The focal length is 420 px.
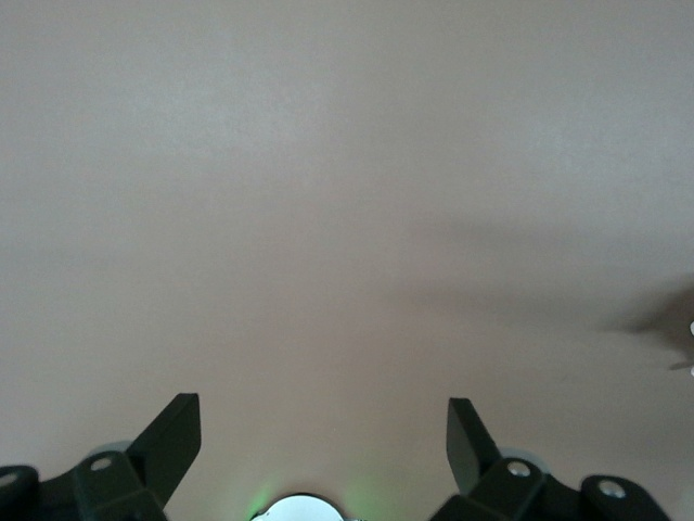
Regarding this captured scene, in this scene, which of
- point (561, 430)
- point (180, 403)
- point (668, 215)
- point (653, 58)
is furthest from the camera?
point (561, 430)

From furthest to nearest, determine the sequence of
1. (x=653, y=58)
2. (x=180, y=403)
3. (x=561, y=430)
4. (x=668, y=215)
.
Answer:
1. (x=561, y=430)
2. (x=668, y=215)
3. (x=653, y=58)
4. (x=180, y=403)

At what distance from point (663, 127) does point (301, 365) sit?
0.590 m

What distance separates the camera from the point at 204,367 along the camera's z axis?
0.647 meters

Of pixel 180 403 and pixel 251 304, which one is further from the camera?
pixel 251 304

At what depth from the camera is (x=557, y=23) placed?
51.6cm

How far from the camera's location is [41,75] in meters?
0.559

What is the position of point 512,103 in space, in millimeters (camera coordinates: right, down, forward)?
(210, -209, 541)

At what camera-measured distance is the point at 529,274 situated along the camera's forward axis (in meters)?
0.593

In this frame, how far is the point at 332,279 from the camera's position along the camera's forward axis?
1.989 feet

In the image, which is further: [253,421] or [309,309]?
[253,421]

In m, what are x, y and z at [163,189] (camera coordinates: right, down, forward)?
(-0.262, -0.106, 0.587)

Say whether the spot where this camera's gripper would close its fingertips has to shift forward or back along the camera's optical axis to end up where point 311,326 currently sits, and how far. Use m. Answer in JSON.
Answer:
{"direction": "forward", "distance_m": 0.459}

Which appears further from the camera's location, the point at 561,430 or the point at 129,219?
the point at 561,430

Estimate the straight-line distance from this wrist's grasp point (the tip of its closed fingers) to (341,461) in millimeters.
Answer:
570

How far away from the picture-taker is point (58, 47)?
0.550 metres

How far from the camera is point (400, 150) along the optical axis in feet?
1.840

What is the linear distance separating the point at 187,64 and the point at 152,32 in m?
0.058

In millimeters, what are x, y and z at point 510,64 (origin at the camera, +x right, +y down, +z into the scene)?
(203, -255, 530)

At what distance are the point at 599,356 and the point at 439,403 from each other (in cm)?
24.5

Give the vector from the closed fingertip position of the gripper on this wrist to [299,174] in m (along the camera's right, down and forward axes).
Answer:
(-0.058, -0.186, 0.409)

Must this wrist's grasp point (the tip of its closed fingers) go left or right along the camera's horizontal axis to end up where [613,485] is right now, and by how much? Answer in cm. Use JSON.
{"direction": "right", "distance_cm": 7.2}

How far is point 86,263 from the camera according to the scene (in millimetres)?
617

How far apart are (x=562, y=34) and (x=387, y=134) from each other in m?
0.246

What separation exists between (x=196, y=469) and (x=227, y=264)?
35.6cm

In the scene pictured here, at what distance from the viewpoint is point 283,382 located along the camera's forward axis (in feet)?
2.121

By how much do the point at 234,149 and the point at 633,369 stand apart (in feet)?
2.164
